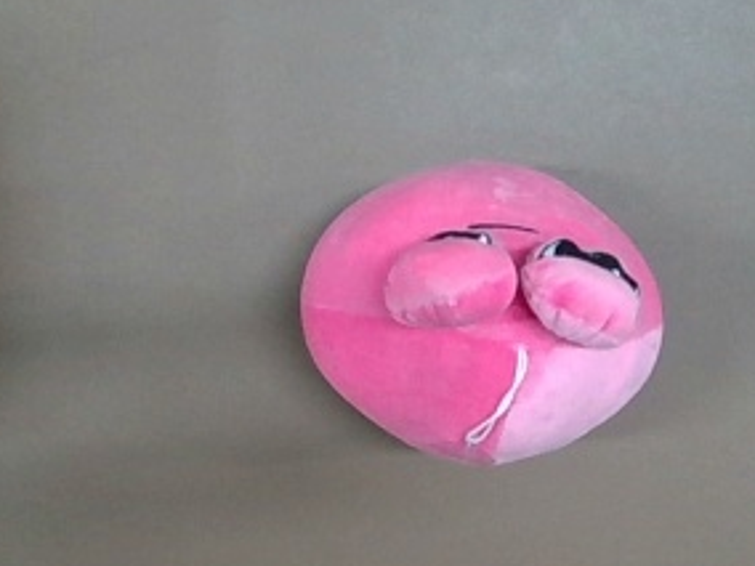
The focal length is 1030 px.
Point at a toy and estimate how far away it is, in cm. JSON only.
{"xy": [479, 309], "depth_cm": 42.5}
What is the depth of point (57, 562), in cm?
63.8
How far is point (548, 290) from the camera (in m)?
0.430
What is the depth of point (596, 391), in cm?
48.8
